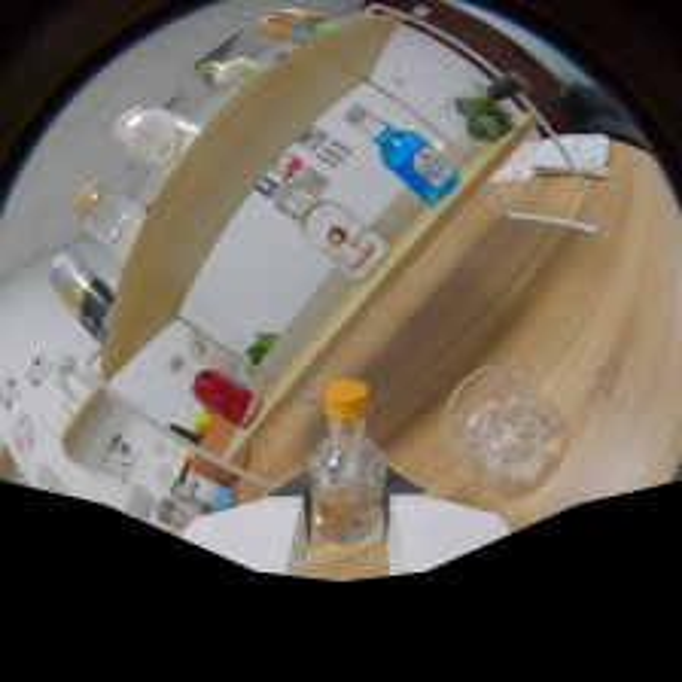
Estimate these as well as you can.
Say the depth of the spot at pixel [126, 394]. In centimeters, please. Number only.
87.9

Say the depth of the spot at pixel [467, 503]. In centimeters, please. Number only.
17.6

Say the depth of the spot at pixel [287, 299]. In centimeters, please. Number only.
205.6

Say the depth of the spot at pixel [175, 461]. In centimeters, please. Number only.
66.9

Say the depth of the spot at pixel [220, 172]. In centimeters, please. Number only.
18.3

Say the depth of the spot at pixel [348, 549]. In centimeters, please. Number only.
23.6

